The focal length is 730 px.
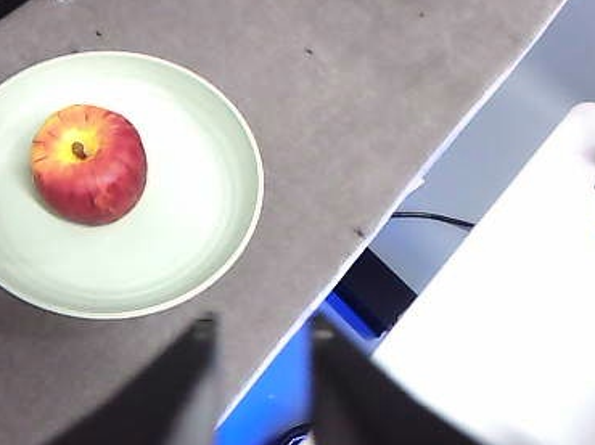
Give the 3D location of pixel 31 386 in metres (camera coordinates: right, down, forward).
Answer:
(-0.155, 0.096, 0.426)

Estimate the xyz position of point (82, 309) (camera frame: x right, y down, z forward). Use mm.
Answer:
(-129, 52, 436)

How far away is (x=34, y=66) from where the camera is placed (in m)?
0.491

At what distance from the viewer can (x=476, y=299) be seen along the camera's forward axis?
0.507 metres

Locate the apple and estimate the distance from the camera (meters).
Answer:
(87, 164), 0.425 meters

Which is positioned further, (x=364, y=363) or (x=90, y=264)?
(x=90, y=264)

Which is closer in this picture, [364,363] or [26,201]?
[364,363]

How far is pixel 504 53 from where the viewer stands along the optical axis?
61.5 centimetres

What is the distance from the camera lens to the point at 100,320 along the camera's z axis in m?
0.450

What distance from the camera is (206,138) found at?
51.0 cm

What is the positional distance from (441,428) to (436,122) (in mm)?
496

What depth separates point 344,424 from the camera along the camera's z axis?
0.102 metres

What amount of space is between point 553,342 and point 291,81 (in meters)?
0.265

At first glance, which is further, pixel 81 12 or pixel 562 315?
pixel 81 12

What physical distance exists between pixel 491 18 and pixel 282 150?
0.784 feet

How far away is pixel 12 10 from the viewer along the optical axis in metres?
0.540

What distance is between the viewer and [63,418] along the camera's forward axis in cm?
42.2

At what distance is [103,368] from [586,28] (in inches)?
67.19
